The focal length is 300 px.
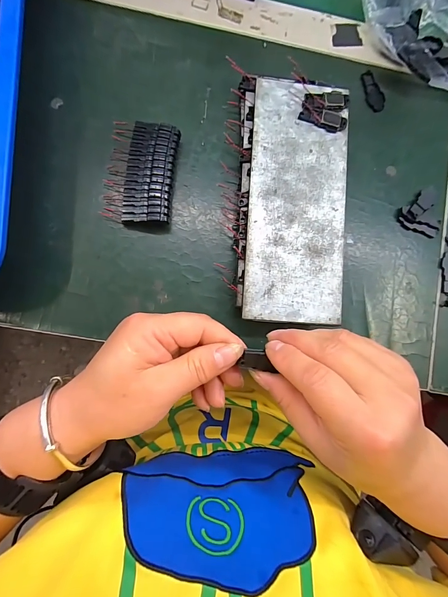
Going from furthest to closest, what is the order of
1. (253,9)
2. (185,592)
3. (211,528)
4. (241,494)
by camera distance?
1. (253,9)
2. (241,494)
3. (211,528)
4. (185,592)

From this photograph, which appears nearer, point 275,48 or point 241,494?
point 241,494

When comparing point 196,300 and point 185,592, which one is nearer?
point 185,592

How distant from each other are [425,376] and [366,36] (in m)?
0.32

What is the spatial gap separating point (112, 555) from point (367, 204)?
1.049ft

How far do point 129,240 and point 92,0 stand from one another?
21.9 centimetres

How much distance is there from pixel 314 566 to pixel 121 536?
0.12 m

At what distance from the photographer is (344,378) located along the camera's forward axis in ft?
0.54

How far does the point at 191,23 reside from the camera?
0.27m

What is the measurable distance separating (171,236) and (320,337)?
5.86 inches

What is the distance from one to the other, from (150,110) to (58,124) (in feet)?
0.26

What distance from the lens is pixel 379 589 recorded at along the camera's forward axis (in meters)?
0.17

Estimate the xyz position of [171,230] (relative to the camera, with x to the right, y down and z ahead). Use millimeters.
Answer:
(-45, -58, 258)

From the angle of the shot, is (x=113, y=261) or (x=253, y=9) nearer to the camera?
(x=113, y=261)

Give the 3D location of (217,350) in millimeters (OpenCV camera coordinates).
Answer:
(-4, 32, 185)

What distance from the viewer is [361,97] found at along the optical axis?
28.3 cm

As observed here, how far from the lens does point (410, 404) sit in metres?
0.15

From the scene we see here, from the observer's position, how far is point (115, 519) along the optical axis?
0.18m

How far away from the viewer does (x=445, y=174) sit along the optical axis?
0.939 ft

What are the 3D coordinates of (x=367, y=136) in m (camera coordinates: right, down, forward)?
(0.135, -0.153, 0.283)

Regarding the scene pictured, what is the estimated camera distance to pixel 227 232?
0.864ft

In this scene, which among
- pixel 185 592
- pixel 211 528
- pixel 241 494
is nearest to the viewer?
pixel 185 592

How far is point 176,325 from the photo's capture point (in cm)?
18.1
